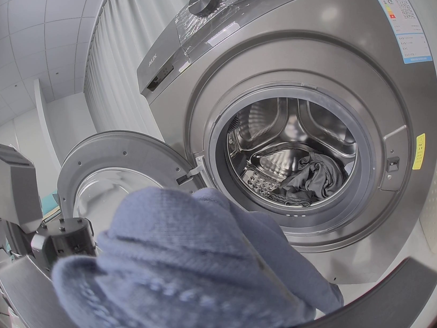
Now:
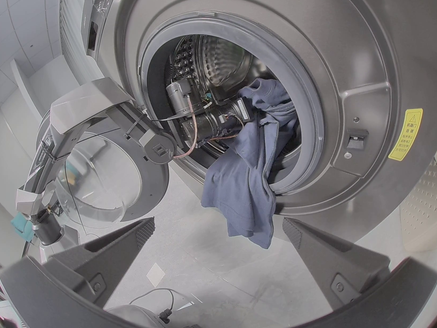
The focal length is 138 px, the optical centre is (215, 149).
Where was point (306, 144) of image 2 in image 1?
[365, 174]
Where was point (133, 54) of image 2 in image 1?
[215, 102]
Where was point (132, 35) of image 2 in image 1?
[222, 86]
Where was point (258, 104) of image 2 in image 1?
[313, 154]
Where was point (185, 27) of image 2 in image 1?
[290, 92]
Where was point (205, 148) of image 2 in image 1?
[251, 198]
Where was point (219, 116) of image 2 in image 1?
moved
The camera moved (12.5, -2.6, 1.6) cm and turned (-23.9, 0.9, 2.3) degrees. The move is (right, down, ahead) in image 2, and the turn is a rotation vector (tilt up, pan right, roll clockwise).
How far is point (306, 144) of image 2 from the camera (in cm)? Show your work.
Same point in image 1: (365, 174)
Lens distortion: too large to triangulate
Depth by eye ≈ 12.8 cm
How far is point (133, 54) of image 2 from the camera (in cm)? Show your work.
Same point in image 1: (215, 102)
Lens distortion: too large to triangulate
Depth by eye ≈ 18.0 cm
